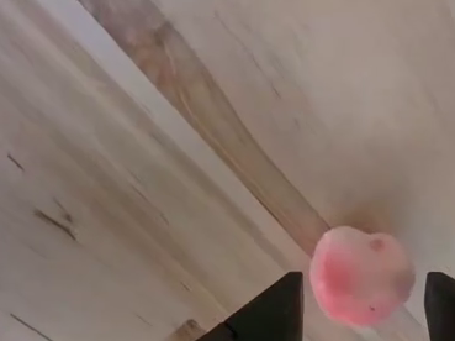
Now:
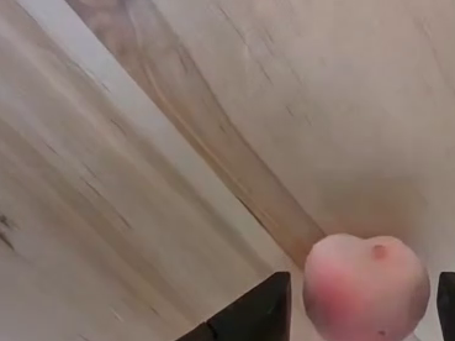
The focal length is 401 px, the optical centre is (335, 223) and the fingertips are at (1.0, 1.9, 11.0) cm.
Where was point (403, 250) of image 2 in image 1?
[395, 243]
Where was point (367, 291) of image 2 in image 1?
[364, 276]
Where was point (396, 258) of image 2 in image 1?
[390, 250]
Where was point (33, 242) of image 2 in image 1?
[93, 236]
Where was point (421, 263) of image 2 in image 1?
[407, 252]
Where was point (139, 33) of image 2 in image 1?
[174, 65]
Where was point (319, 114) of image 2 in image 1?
[322, 124]
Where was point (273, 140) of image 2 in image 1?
[283, 148]
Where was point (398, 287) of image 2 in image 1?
[390, 272]
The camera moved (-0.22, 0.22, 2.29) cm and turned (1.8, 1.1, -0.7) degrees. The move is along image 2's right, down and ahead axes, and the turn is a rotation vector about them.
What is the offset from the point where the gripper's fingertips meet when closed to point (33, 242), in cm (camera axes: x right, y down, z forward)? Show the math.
Same point in image 1: (93, 236)
Lens distortion: small
With the camera's turn undone = (93, 236) rotated by (-1.8, -1.1, 0.7) degrees = (82, 246)
Shift in x = 82 - 33 = 49 px
Pixels from centre = 82 - 335 = -253 px
Depth = (focal length * move right - pixels from centre * move ahead) / shift = (401 * (-0.22) - (-253) * 2.29) / 49 = (-88.22 - (-579.37)) / 49 = 491.15 / 49 = 10.0 cm
Right of the camera = (x - centre x) * depth / focal length = (33 - 335) * 10.0 / 401 = -7.5 cm
Down from the camera = (y - centre y) * depth / focal length = (242 - 223) * 10.0 / 401 = 0.5 cm
From the fingertips = (right, down, depth) - fingertips = (-7.5, 0.5, 10.0) - (1.0, 1.9, 11.0) = (-8.5, -1.4, -1.0) cm
Is that point where the fingertips would close? no
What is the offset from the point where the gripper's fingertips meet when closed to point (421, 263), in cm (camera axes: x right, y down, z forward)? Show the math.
Same point in image 1: (407, 252)
Lens distortion: small
With the camera's turn undone = (407, 252) rotated by (-1.8, -1.1, 0.7) degrees = (399, 265)
Shift in x = 399 - 421 = -22 px
Pixels from centre = 399 - 335 = 64 px
Depth = (focal length * move right - pixels from centre * move ahead) / shift = (401 * (-0.22) - 64 * 2.29) / (-22) = (-88.22 - 146.56) / (-22) = -234.78 / (-22) = 10.7 cm
Right of the camera = (x - centre x) * depth / focal length = (421 - 335) * 10.7 / 401 = 2.3 cm
Down from the camera = (y - centre y) * depth / focal length = (263 - 223) * 10.7 / 401 = 1.1 cm
From the fingertips = (right, down, depth) - fingertips = (2.3, 1.1, 10.7) - (1.0, 1.9, 11.0) = (1.3, -0.8, -0.3) cm
Is that point where the fingertips would close? yes
